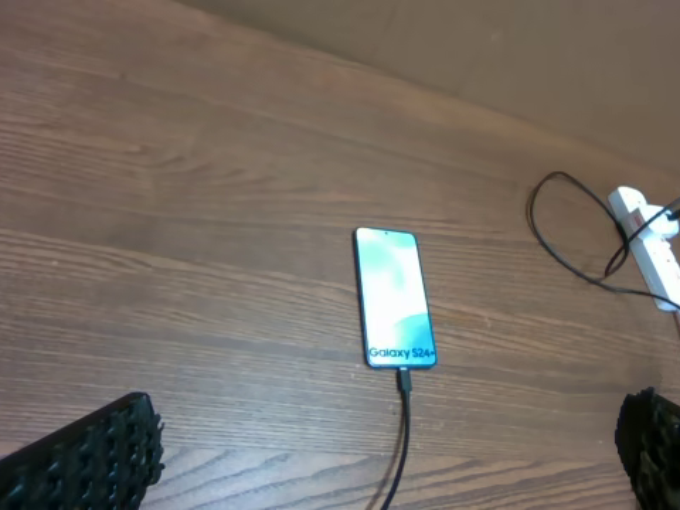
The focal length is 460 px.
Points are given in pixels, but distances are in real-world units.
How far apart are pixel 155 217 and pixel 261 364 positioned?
0.173 m

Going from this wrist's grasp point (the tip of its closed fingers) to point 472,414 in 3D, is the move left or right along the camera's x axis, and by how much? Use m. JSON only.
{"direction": "right", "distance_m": 0.124}

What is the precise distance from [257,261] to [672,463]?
41.3 centimetres

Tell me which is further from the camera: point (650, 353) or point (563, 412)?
point (650, 353)

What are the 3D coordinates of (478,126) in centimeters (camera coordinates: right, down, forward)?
(21.4, -19.9, 69.7)

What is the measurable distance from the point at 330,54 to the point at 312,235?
0.318m

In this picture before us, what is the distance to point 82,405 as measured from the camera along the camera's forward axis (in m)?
0.353

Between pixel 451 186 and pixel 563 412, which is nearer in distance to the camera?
pixel 563 412

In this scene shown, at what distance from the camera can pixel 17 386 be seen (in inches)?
13.69

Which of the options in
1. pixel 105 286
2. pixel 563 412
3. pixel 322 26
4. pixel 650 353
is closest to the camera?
pixel 105 286

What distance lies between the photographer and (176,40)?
0.579 meters

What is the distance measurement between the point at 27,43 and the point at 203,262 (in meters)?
0.309

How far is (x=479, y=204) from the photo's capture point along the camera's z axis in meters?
0.608

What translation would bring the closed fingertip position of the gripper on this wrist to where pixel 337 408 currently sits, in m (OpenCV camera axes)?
(-0.008, 0.102, 0.314)

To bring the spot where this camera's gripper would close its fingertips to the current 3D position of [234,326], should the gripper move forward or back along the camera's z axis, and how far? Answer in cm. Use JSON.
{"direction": "forward", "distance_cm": 32.4}

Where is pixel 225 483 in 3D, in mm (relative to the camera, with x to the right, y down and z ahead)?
(-86, 173, 355)

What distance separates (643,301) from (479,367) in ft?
1.059

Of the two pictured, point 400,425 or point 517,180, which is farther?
point 517,180

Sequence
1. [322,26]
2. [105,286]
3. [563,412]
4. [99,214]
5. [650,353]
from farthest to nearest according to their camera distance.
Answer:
[322,26] > [650,353] > [563,412] > [99,214] > [105,286]

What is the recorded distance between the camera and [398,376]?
17.33 inches

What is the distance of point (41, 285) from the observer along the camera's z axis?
0.387 metres

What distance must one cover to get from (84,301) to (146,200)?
11.2cm

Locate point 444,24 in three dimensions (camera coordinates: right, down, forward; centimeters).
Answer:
(14.5, -32.0, 62.7)

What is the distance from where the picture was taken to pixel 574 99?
2.355ft

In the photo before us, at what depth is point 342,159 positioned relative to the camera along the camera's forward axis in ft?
1.856

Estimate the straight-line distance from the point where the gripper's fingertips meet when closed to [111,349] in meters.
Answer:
0.342

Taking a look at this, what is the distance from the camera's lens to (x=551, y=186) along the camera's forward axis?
0.683 meters
